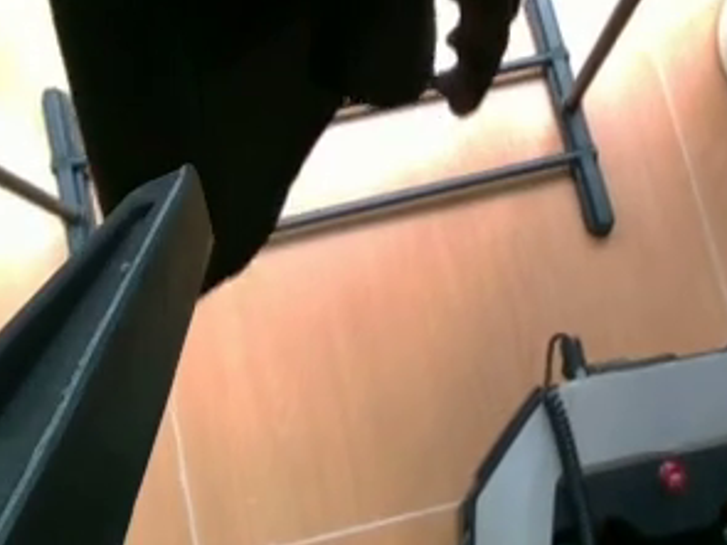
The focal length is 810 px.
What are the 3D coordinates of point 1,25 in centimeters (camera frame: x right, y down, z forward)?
(-57.4, -39.6, 131.0)

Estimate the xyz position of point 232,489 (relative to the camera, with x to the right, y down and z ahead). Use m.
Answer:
(-0.181, 0.304, 1.175)

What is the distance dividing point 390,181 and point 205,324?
347 mm

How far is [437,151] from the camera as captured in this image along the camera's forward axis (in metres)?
1.223

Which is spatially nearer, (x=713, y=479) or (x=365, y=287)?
(x=713, y=479)

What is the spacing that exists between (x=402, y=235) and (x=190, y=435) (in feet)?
1.381

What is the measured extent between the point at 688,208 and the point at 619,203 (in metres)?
0.110

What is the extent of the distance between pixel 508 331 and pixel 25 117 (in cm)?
81.7

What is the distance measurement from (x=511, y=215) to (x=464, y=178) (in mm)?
92

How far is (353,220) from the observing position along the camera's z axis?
1.222 m

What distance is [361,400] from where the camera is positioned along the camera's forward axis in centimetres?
117.9

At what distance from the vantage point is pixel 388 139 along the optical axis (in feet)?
4.037

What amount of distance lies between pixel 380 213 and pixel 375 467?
1.226ft

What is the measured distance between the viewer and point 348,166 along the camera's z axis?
1.227 m

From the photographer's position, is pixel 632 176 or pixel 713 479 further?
pixel 632 176

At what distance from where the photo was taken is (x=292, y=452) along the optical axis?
117.5cm

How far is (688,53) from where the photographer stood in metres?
1.233

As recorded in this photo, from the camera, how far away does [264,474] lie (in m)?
1.174

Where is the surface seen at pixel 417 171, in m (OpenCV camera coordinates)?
(0.085, -0.158, 1.219)

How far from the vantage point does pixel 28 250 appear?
4.100ft
